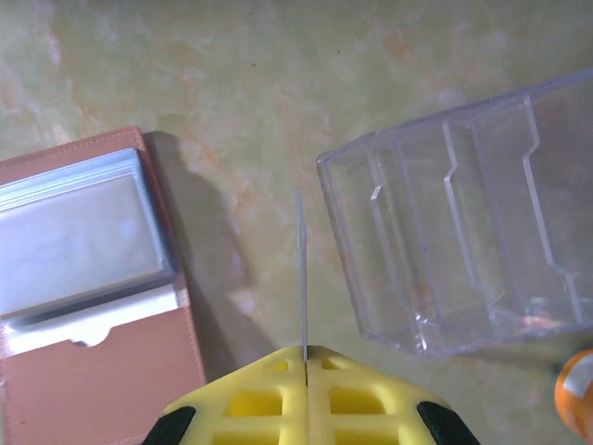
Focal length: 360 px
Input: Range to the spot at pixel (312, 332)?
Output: About 20.3 centimeters from the camera.
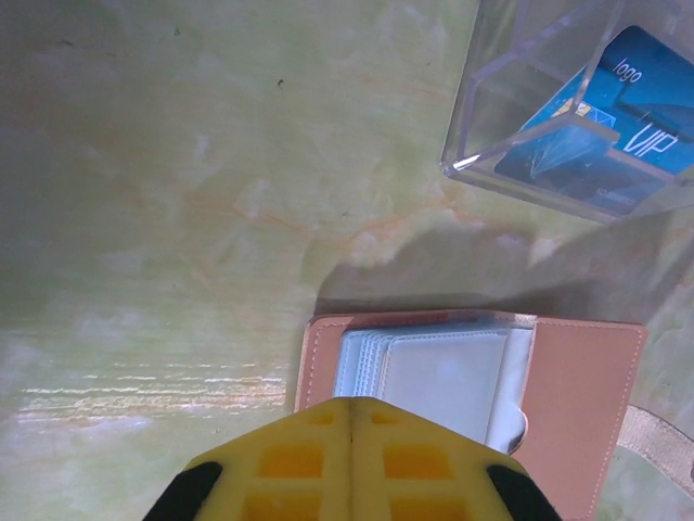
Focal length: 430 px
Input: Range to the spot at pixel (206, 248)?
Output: About 12.2 centimeters from the camera.
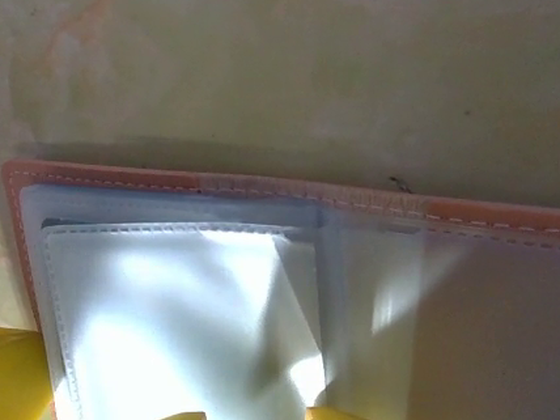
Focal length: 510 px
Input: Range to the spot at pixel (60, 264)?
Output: About 11.3 centimeters from the camera.
